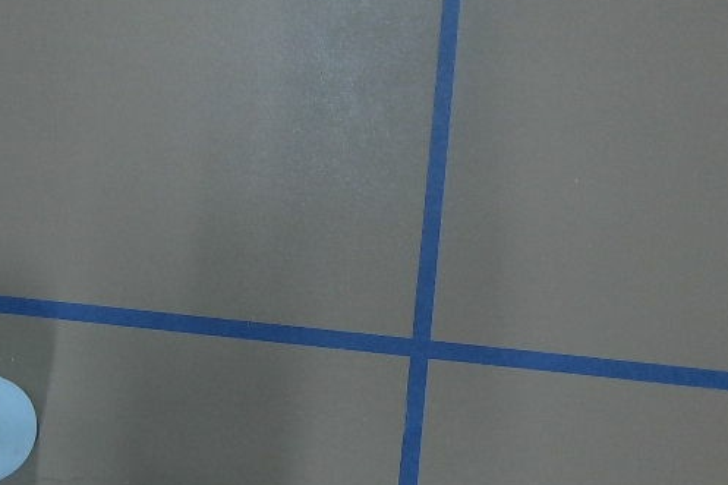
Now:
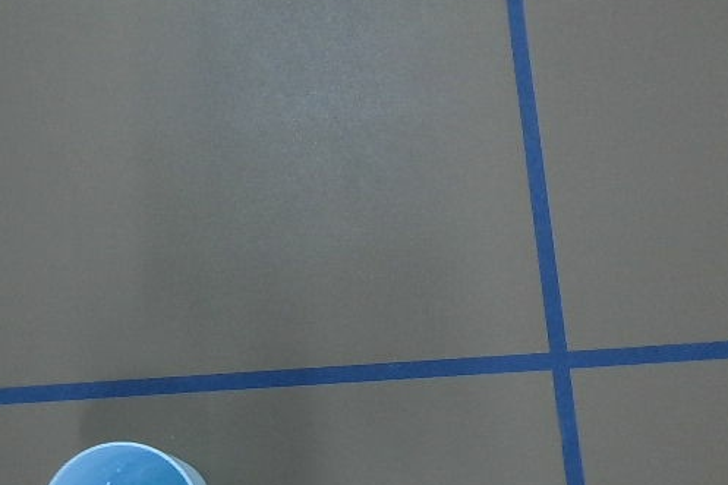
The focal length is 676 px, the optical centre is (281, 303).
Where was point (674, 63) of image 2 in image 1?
[605, 61]
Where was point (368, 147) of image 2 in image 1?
[270, 95]
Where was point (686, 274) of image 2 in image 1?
[568, 283]
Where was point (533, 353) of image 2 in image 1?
[394, 337]
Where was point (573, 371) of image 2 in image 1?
[431, 361]
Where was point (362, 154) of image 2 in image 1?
[262, 101]
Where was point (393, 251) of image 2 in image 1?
[273, 207]
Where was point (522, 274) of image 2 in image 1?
[400, 254]
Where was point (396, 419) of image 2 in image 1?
[241, 380]
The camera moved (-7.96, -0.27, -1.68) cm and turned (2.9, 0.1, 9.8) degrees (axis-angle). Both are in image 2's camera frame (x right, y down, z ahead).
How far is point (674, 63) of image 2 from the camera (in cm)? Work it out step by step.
In image 1: (605, 61)
Lens distortion: small
With the camera's turn undone = (605, 61) rotated by (-2.9, -0.1, -9.8) degrees = (555, 49)
Disparity in x = 555 − 674 = -119 px
Pixels from centre = 555 − 281 = 274 px
Depth = (focal length × move right − pixels from centre × move ahead) / disparity = (676 × (-7.96) − 274 × (-1.68)) / (-119) = (-5380.96 − (-460.32)) / (-119) = -4920.64 / (-119) = 41.3 cm
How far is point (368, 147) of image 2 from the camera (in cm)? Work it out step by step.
In image 1: (270, 95)
Lens distortion: small
With the camera's turn undone = (270, 95) rotated by (-2.9, -0.1, -9.8) degrees = (237, 137)
Disparity in x = 237 − 368 = -131 px
Pixels from centre = 237 − 281 = -44 px
Depth = (focal length × move right − pixels from centre × move ahead) / disparity = (676 × (-7.96) − (-44) × (-1.68)) / (-131) = (-5380.96 − 73.92) / (-131) = -5454.88 / (-131) = 41.6 cm
